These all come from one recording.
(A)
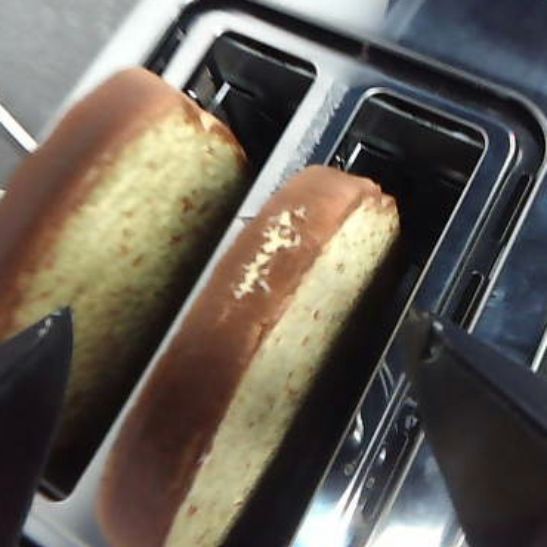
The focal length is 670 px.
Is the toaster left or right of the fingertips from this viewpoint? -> right
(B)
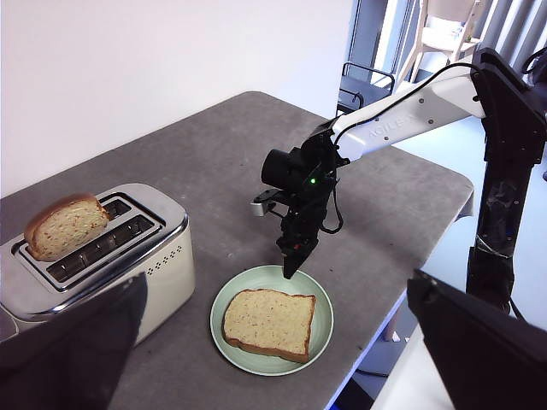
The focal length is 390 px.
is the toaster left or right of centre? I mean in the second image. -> left
